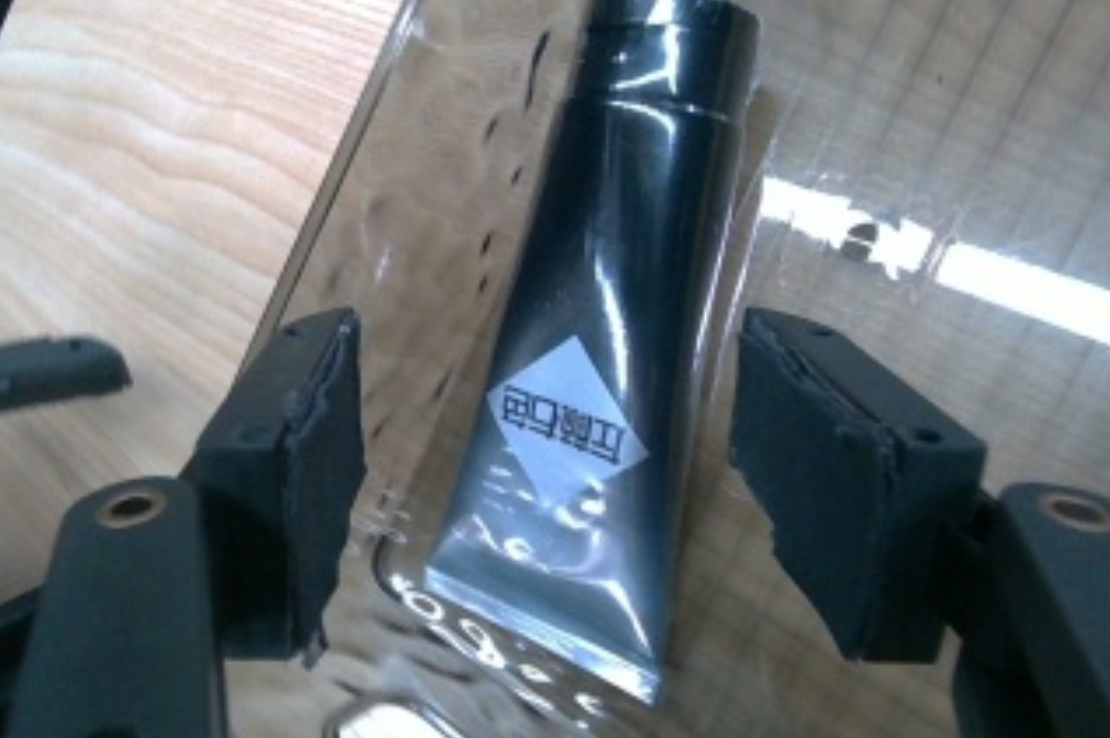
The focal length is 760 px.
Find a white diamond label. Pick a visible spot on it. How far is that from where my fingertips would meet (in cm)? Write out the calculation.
Where the fingertips would meet: at (542, 365), depth ≈ 11.2 cm
White diamond label: at (572, 442), depth ≈ 16.2 cm
Ahead = object depth − fingertip depth = 16.2 − 11.2 = 5.0 cm
Right of the fingertips ≈ 1.0 cm
Down from the fingertips ≈ 1.9 cm
Distance = √(ahead² + right² + down²) = √(5.0² + 1.0² + 1.9²) = 5.4 cm
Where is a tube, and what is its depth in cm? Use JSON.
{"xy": [551, 557], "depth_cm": 16.7}
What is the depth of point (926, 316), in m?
0.157
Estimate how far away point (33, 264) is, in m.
0.286
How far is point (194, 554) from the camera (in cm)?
6.0
